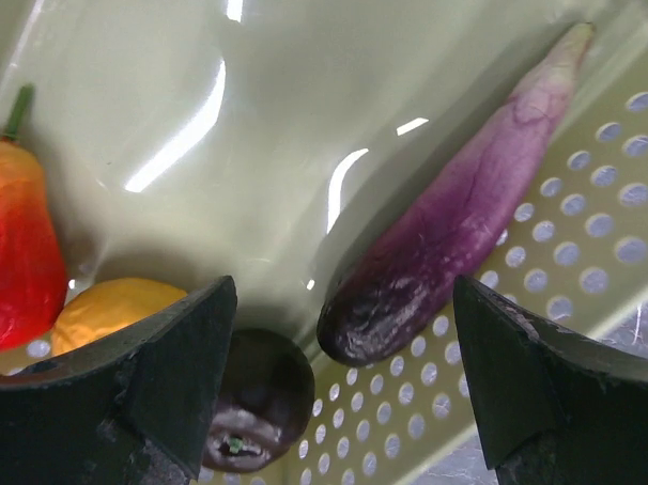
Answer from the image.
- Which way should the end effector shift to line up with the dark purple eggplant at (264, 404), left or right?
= left
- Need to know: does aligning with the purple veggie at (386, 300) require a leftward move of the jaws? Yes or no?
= no
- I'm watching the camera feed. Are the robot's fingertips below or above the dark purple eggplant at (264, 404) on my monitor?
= above
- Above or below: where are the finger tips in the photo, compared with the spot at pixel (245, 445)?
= above
